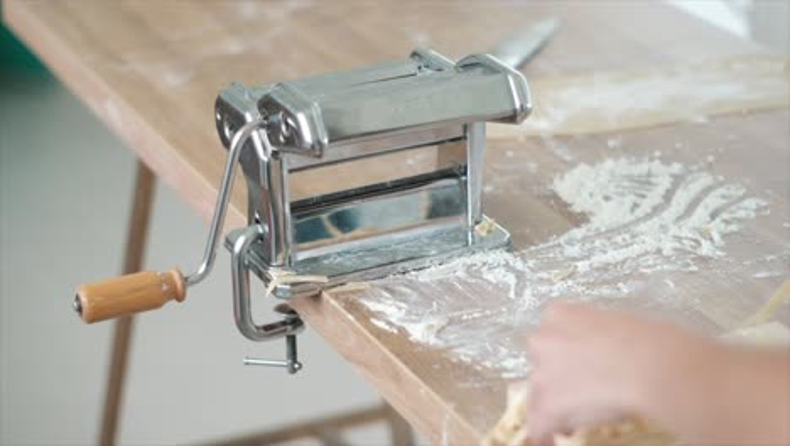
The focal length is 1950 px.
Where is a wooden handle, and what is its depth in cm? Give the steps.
Pixel: (129, 294)
Edge pixels: (75, 306), (184, 282)
Apparent size = √((184 - 75)² + (306 - 282)²) = 112 px
Actual size ≈ 7.4 cm
Depth = focal length · actual size / apparent size = 1950 · 7.4 / 112 = 128.8 cm
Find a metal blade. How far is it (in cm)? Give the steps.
Pixel: (525, 43)
Edge pixels: (497, 58), (557, 22)
Apparent size = √((557 - 497)² + (58 - 22)²) = 70 px
Actual size ≈ 6.2 cm
Depth = focal length · actual size / apparent size = 1950 · 6.2 / 70 = 172.7 cm
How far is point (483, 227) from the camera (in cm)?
135.4
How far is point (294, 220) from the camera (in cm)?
130.8
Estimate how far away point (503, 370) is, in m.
1.20
